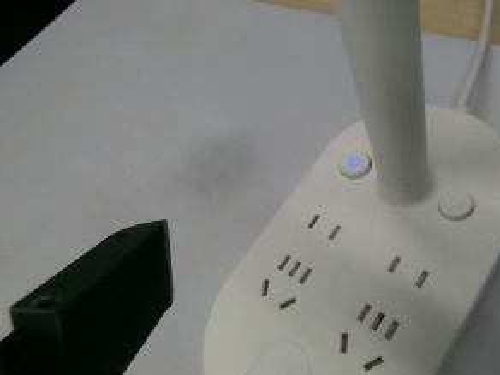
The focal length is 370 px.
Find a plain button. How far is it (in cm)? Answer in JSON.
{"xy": [456, 206], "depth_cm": 15.7}
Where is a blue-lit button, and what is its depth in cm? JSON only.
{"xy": [357, 161], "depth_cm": 18.5}
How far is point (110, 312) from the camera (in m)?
0.07
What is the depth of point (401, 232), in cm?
16.1
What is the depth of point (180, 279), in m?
0.22
